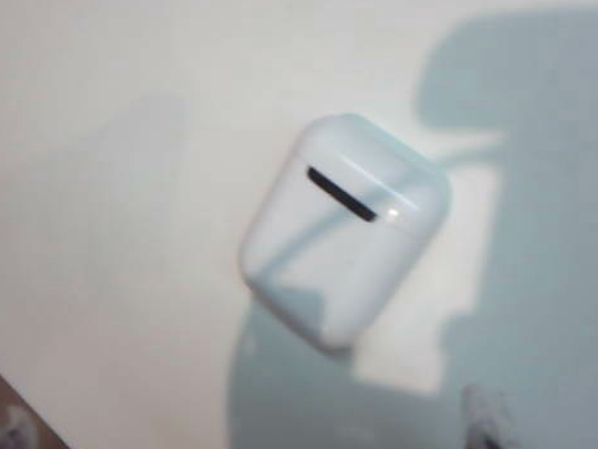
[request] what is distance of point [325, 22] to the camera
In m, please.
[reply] The camera is 0.174 m from point [325, 22].
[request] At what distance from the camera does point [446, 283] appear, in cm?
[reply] Its depth is about 15.9 cm.
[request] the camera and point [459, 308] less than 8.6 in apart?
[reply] yes
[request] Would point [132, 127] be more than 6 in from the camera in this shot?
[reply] yes
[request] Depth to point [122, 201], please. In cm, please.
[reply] The depth is 21.4 cm.
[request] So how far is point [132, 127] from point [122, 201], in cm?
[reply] That's roughly 2.7 cm.
